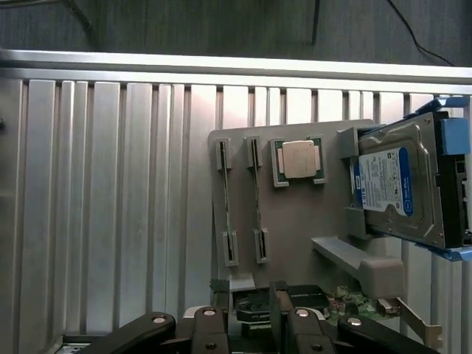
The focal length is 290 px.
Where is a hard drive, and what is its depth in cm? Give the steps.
Position in the image: (408, 175)
Opposite edges: (410, 118), (411, 240)
Span in the image = √((411 - 410)² + (240 - 118)²) = 122 px
Real span ≈ 10.2 cm
Depth = focal length · real span / span in the image = 290 · 10.2 / 122 = 24.2 cm
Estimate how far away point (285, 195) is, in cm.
35.3
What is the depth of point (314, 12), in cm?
118.6
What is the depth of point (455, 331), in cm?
36.5
